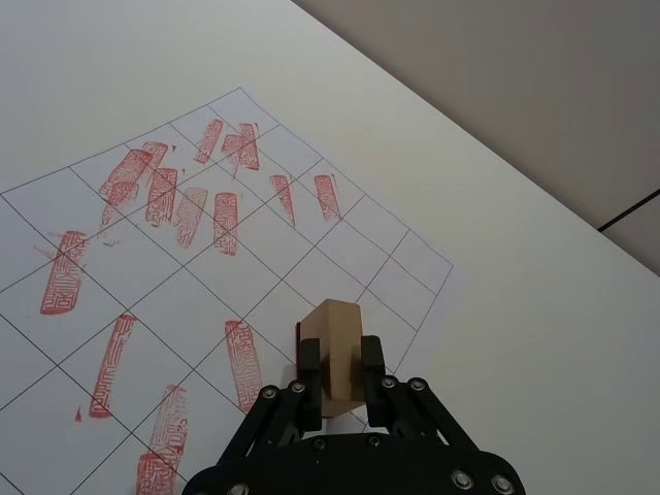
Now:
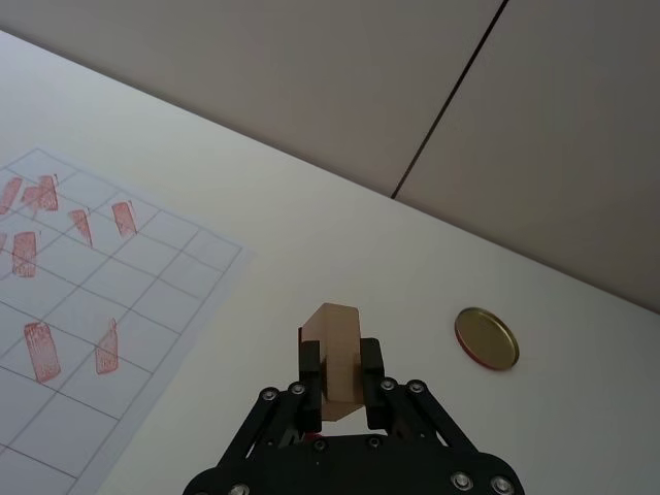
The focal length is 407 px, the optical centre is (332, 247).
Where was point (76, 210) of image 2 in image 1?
[278, 175]
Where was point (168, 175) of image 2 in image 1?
[372, 151]
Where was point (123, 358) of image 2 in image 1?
hidden
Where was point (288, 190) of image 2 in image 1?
[496, 198]
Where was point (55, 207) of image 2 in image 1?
[256, 166]
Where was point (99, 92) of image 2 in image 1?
[298, 30]
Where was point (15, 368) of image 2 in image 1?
[216, 382]
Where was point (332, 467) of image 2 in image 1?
on the gripper
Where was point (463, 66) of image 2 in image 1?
out of view
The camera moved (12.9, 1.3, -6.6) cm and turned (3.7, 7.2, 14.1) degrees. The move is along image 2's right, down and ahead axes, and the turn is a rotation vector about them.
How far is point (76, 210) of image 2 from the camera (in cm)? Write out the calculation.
Same point in image 1: (278, 175)
Lens distortion: small
Without the rotation = (278, 175) rotated by (-3.7, -7.2, -14.1) degrees = (213, 222)
Disparity in x = 213 - 76 = 137 px
Pixels from centre = 213 - 332 = -119 px
Depth = (focal length × move right - pixels from centre × move ahead) / disparity = (407 × 12.9 - (-119) × (-6.6)) / 137 = (5250.3 - 785.4) / 137 = 4464.9 / 137 = 32.6 cm
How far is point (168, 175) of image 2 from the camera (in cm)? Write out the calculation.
Same point in image 1: (372, 151)
Lens distortion: small
Without the rotation = (372, 151) rotated by (-3.7, -7.2, -14.1) degrees = (300, 178)
Disparity in x = 300 - 168 = 132 px
Pixels from centre = 300 - 332 = -32 px
Depth = (focal length × move right - pixels from centre × move ahead) / disparity = (407 × 12.9 - (-32) × (-6.6)) / 132 = (5250.3 - 211.2) / 132 = 5039.1 / 132 = 38.2 cm
